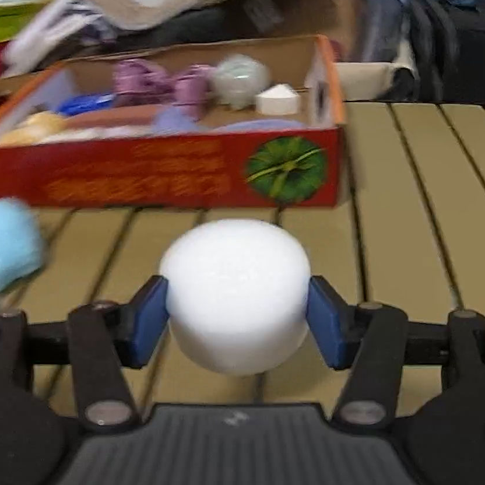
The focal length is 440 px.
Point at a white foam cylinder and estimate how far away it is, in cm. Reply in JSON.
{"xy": [237, 277], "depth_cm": 13.1}
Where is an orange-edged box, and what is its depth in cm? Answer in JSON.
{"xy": [211, 169], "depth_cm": 30.4}
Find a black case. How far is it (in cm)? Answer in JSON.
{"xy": [480, 56], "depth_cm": 57.7}
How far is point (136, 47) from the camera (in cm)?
54.5
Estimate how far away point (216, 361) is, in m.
0.130
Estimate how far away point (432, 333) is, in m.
0.089
